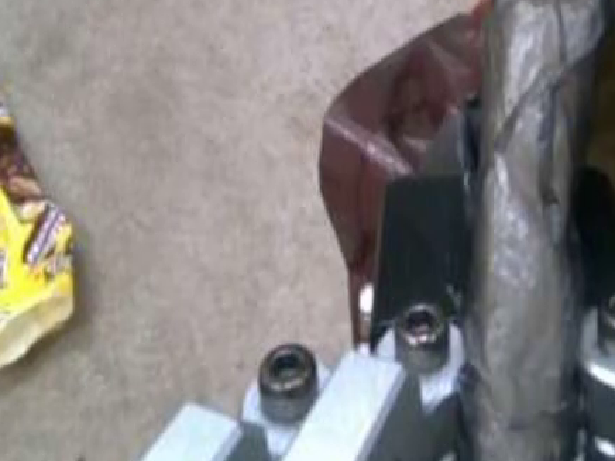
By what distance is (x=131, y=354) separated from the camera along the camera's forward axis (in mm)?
465

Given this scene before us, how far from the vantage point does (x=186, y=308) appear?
18.97 inches

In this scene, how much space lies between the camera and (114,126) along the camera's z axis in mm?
551

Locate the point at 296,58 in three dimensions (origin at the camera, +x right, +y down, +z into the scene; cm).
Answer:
(-0.8, -11.1, 59.2)

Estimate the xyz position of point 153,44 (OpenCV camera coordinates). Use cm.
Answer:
(-12.6, -11.8, 59.4)

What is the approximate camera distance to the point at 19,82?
57.2cm

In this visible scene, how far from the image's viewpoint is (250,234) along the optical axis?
0.509 m

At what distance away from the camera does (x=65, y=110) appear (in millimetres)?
559

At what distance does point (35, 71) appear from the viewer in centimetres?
57.8

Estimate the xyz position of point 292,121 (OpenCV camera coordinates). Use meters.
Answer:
(-0.010, -0.066, 0.560)

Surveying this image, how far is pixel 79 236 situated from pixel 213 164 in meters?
0.099

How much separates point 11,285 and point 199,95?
0.591 ft

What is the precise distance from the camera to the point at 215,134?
551 mm

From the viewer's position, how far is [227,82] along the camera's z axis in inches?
22.71
